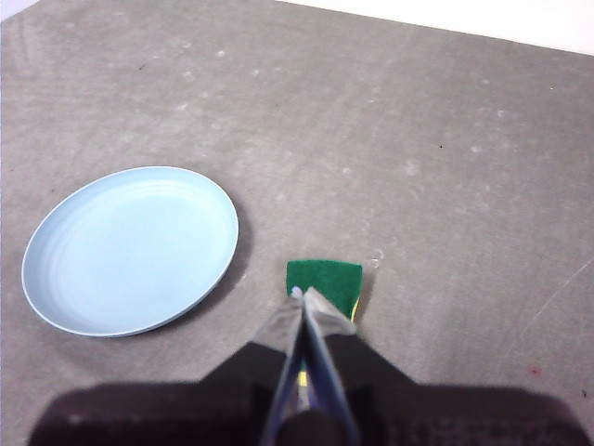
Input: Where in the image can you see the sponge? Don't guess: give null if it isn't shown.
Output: x=324, y=283
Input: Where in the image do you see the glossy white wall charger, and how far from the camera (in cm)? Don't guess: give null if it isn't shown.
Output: null
